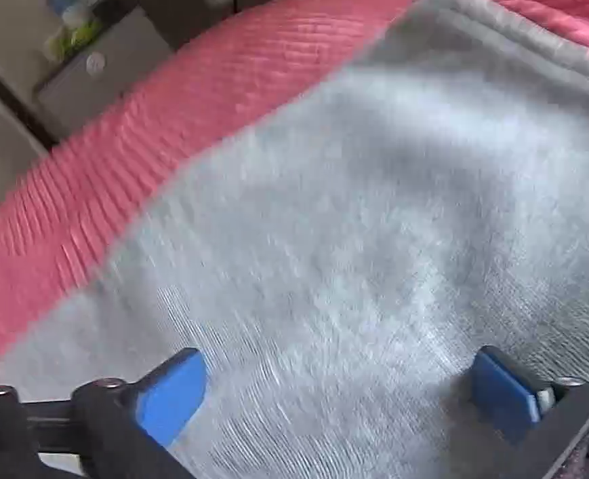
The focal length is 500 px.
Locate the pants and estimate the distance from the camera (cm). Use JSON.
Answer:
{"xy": [433, 199], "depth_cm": 19.3}

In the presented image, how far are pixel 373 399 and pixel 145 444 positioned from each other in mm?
94

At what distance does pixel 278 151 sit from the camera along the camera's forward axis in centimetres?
25.7

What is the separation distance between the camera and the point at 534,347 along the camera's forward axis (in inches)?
5.38

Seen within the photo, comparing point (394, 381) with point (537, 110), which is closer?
point (394, 381)

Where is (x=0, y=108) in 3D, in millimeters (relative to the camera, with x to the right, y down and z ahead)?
(-957, -413, 1411)

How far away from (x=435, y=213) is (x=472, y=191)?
0.055 feet

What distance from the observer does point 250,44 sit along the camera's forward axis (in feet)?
1.572

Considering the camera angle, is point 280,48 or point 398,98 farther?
point 280,48

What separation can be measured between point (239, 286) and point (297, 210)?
0.140 ft

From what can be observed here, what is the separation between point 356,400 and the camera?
0.509 ft

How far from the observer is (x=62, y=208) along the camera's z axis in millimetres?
507

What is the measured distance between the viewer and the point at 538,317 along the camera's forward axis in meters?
0.141

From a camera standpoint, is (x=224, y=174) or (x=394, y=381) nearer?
(x=394, y=381)

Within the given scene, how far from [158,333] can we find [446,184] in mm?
138

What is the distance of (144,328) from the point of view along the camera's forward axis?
0.226 m

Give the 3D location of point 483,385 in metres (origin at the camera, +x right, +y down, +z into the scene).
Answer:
(0.051, 0.040, 0.129)

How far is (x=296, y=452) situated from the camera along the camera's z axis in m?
0.151
